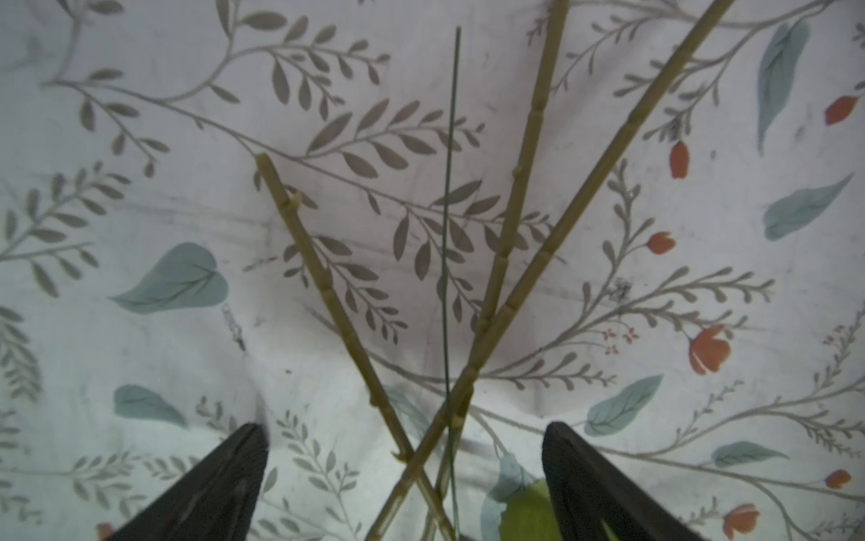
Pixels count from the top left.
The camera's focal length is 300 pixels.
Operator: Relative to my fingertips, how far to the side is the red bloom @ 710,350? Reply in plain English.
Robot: 0.10 m to the right or so.
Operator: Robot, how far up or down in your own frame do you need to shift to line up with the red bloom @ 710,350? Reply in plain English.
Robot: You need 0.02 m up.
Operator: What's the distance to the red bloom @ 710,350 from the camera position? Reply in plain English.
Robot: The depth is 0.10 m.
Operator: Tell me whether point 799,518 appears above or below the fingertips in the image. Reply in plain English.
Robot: In the image, point 799,518 is below the fingertips.
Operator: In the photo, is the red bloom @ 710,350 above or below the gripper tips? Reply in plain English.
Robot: In the photo, the red bloom @ 710,350 is above the gripper tips.
